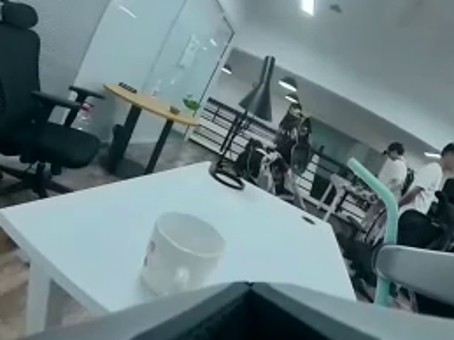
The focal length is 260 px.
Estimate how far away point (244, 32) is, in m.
4.706
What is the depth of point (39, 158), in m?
1.118
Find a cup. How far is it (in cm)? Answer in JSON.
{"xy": [174, 253], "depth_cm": 28.9}
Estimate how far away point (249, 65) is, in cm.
489.4
